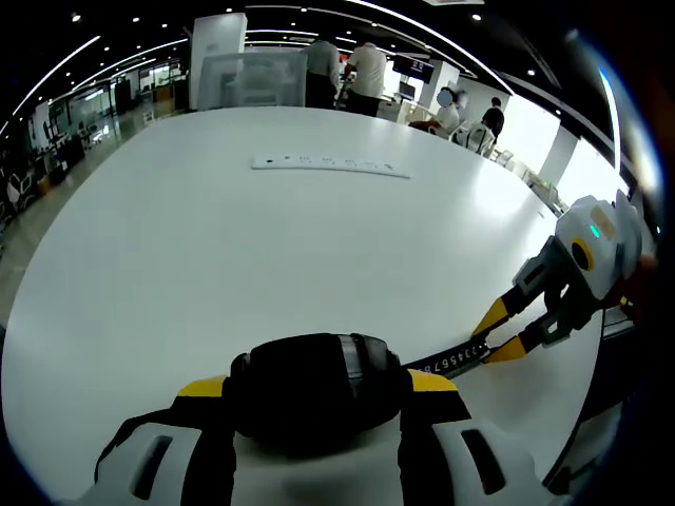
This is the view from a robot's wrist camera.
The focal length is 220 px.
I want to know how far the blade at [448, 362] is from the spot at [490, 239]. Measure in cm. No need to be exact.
27
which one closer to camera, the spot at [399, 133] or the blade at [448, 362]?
blade at [448, 362]
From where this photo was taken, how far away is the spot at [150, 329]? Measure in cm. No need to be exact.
14
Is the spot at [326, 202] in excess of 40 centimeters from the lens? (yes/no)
no
